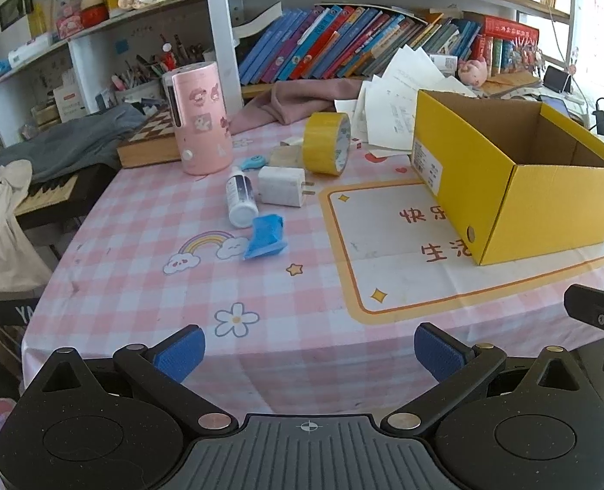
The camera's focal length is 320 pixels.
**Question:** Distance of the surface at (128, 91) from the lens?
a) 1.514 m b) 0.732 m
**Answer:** b) 0.732 m

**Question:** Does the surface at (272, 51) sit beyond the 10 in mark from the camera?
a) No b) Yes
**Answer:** b) Yes

